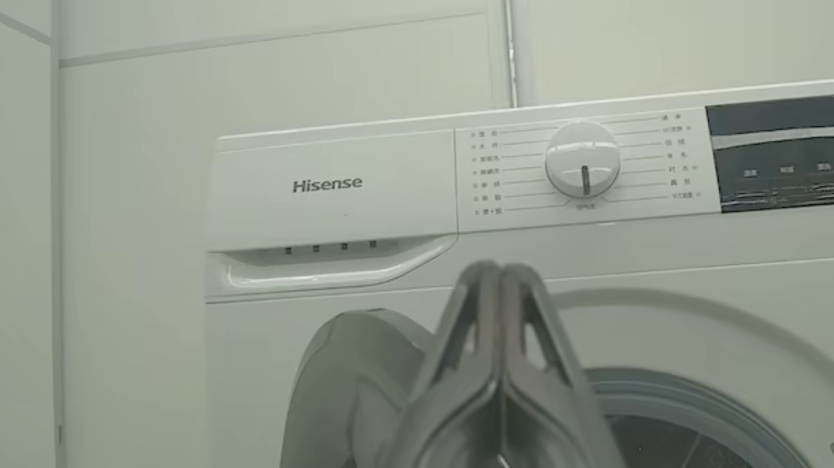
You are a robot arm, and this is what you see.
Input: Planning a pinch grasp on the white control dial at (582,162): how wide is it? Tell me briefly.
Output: 4.5 cm
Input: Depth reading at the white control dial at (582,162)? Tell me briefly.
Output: 38.0 cm.
